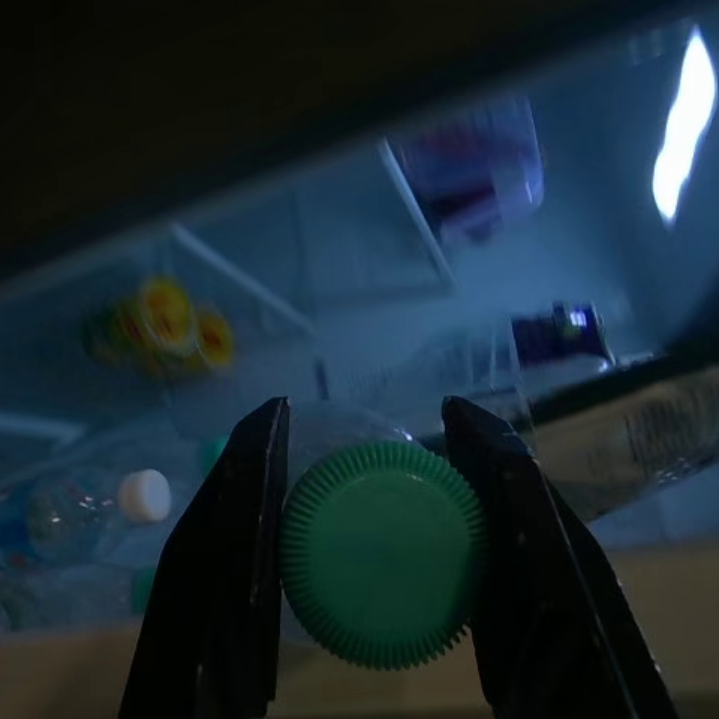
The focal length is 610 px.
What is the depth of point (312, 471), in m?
0.083
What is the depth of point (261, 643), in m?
0.071
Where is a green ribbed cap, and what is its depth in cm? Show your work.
Pixel: (384, 523)
Opposite edges: (382, 442), (382, 668)
Apparent span = 668 − 442 = 226 px
True span ≈ 2.8 cm
Depth = focal length × true span / apparent span = 610 × 2.8 / 226 = 7.6 cm
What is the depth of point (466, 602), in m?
0.075
